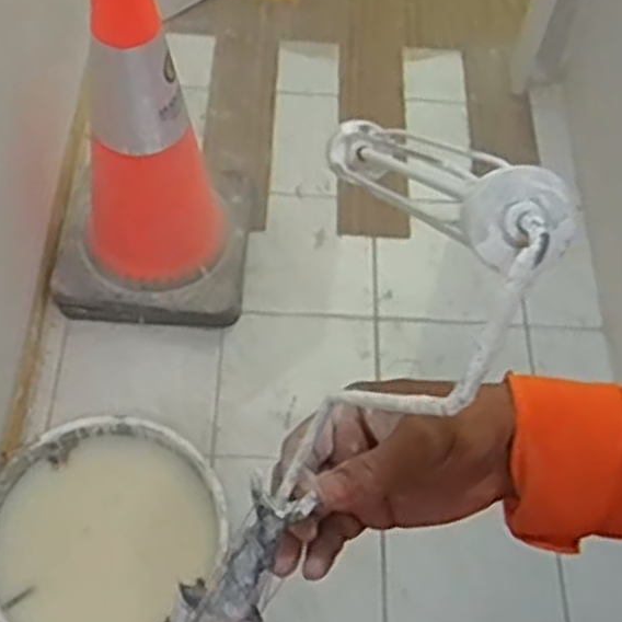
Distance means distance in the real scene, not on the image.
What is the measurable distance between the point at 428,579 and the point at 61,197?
1.06m

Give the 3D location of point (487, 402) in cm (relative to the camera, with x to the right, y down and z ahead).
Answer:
(9.1, 4.7, 45.6)

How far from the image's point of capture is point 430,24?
7.869 ft

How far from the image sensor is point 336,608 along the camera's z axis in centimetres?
149.0

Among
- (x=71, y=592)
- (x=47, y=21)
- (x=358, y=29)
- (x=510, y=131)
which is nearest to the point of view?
(x=71, y=592)

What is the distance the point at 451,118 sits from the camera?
211.7 cm

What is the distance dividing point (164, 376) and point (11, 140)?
0.52 meters

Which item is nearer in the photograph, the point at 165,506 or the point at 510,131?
the point at 165,506

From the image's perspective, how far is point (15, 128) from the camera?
1573mm

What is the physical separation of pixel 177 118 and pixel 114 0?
24.3cm

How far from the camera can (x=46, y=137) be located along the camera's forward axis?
1728 millimetres

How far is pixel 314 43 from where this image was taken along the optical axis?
223.9 centimetres

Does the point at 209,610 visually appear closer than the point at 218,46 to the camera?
Yes

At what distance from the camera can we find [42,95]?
66.29 inches

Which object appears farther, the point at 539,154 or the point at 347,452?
the point at 539,154

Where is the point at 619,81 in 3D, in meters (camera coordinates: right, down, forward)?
(0.733, -0.546, 2.078)

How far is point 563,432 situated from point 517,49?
1.97 metres

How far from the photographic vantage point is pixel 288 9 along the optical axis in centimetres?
234.6

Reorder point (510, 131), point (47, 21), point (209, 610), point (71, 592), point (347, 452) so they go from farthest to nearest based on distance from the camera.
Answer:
point (510, 131), point (47, 21), point (71, 592), point (347, 452), point (209, 610)

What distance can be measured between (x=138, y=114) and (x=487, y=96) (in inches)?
44.10

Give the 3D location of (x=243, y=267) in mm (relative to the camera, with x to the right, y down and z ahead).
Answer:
(-144, -93, 1861)

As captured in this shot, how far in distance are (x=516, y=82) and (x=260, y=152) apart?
2.345 ft

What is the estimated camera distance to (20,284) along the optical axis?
1.61 metres
